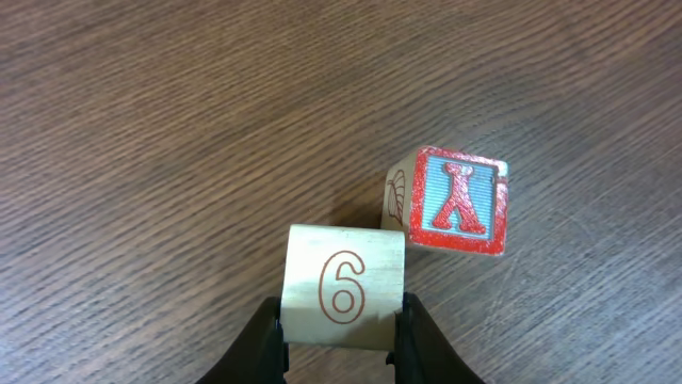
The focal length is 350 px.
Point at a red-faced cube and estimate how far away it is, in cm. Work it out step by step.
Pixel: (445, 185)
Endpoints: (441, 249), (453, 150)
Size in pixels = sqrt((453 - 441)^2 + (249 - 150)^2) = 100 px
True size ≈ 3.0 cm
Depth = focal length * true size / size in pixels = 350 * 3.0 / 100 = 10.5 cm
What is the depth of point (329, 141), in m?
0.132
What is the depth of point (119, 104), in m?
0.123
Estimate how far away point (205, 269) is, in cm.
11.8
